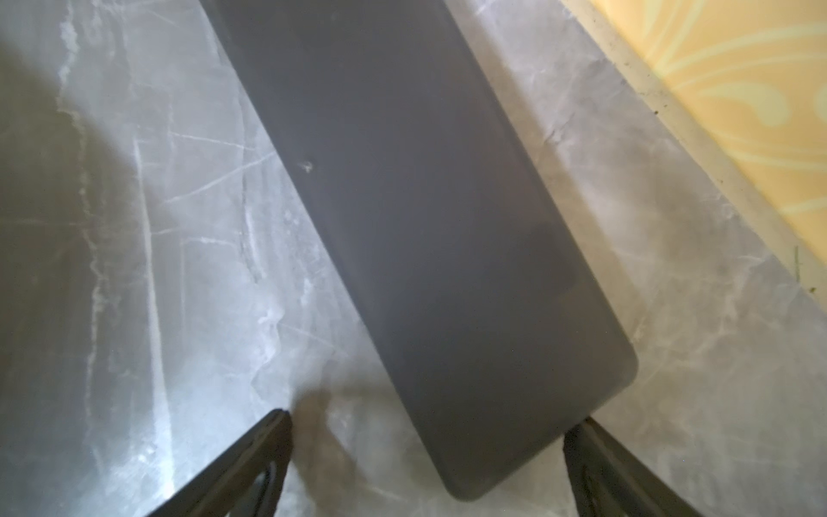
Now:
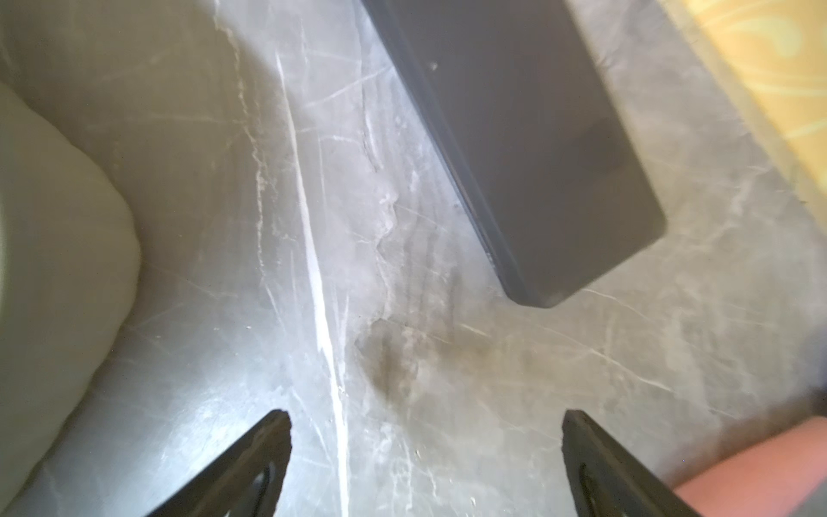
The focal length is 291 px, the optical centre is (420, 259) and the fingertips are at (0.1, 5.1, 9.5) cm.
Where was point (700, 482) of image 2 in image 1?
out of view
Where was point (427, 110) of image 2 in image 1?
[314, 215]
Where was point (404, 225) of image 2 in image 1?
[291, 351]
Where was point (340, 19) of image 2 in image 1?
[219, 97]
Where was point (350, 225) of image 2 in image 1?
[217, 354]
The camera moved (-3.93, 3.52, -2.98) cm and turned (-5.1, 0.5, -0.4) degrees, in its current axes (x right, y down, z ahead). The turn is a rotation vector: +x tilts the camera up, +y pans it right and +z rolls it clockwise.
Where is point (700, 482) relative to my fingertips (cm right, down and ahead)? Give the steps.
Same point in image 1: out of view, so can't triangulate
Depth ≈ 13.8 cm
Right of the camera ≈ 13.3 cm
Down from the camera ≈ 9.9 cm
From the fingertips = (right, down, depth) − fingertips = (13.3, 9.9, 13.8) − (0.1, 5.1, 9.5) = (13.2, 4.8, 4.3) cm
Would closing now pinch that exact spot? no
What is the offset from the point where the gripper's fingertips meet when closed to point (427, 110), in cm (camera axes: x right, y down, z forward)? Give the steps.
Same point in image 1: (314, 215)
Lens distortion: small
Without the rotation = (314, 215) rotated by (5.1, -0.5, 0.4) degrees = (310, 187)
Shift in x = 310 − 427 = -117 px
Pixels from centre = 310 − 420 = -110 px
Depth = (focal length × move right − pixels from centre × move ahead) ÷ shift = (291 × (-3.93) − (-110) × (-2.98)) ÷ (-117) = (-1143.63 − 327.8) ÷ (-117) = -1471.43 ÷ (-117) = 12.6 cm
Right of the camera ≈ 0.3 cm
Down from the camera ≈ -6.0 cm
From the fingertips = (right, down, depth) − fingertips = (0.3, -6.0, 12.6) − (0.1, 5.1, 9.5) = (0.2, -11.1, 3.1) cm
Would closing now pinch that exact spot? no
